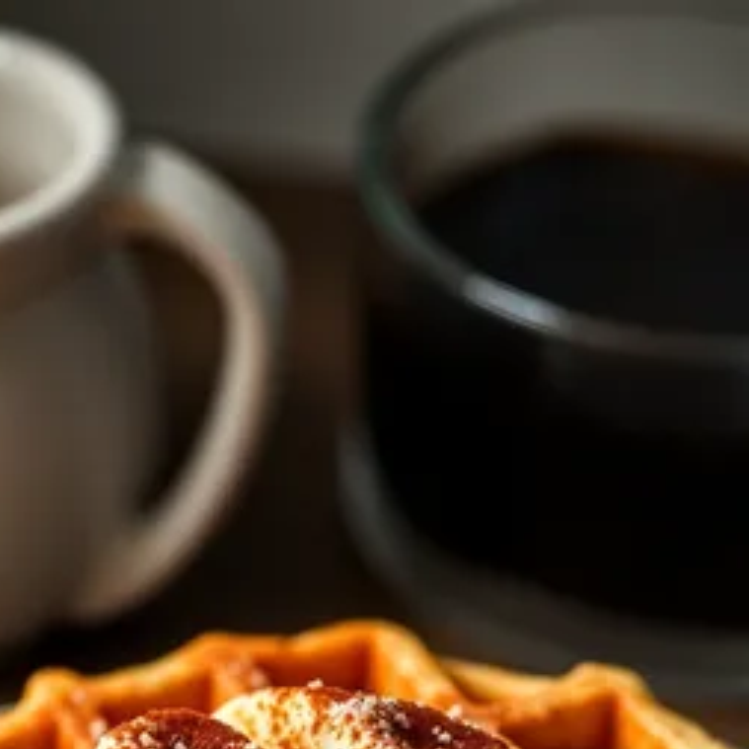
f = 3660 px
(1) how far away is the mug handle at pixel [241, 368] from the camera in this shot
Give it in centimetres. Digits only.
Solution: 63.2
